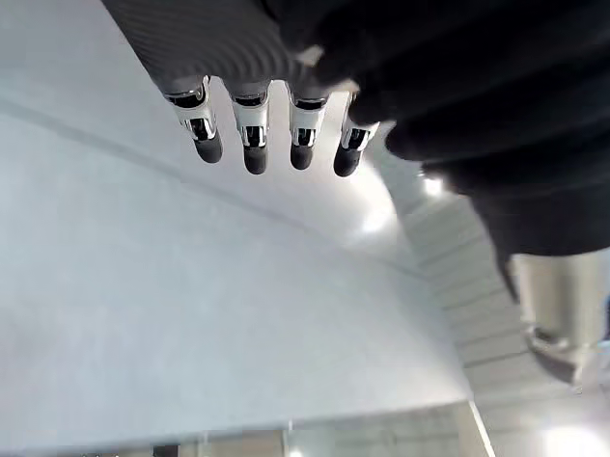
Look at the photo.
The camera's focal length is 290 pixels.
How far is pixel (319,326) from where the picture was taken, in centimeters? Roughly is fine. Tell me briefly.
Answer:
The estimated depth of pixel (319,326) from the camera is 85cm.
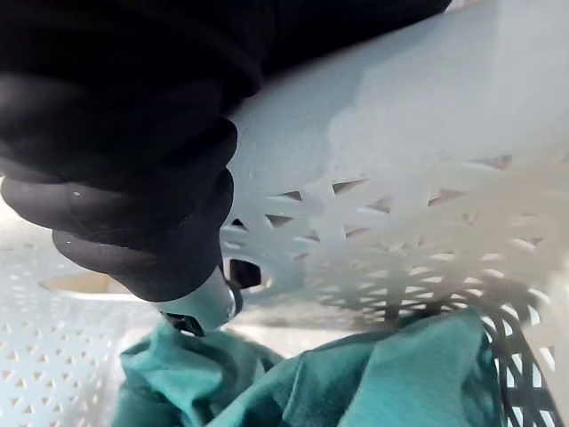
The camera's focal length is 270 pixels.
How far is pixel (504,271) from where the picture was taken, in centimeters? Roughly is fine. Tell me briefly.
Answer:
The estimated depth of pixel (504,271) from the camera is 11cm.
